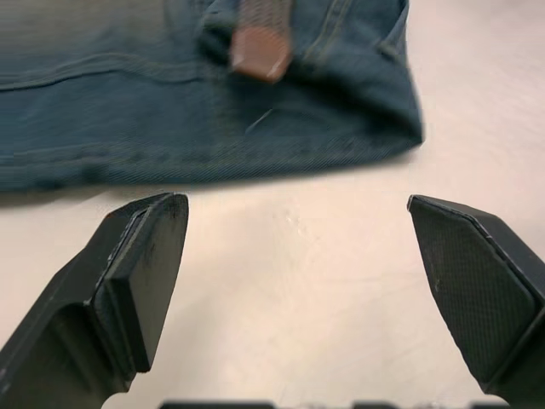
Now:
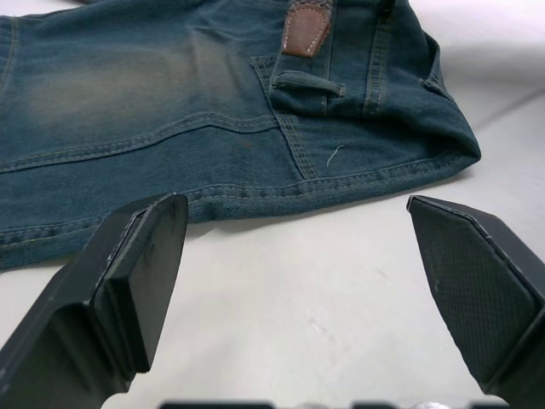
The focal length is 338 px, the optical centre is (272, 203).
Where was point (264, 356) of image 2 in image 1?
[241, 276]
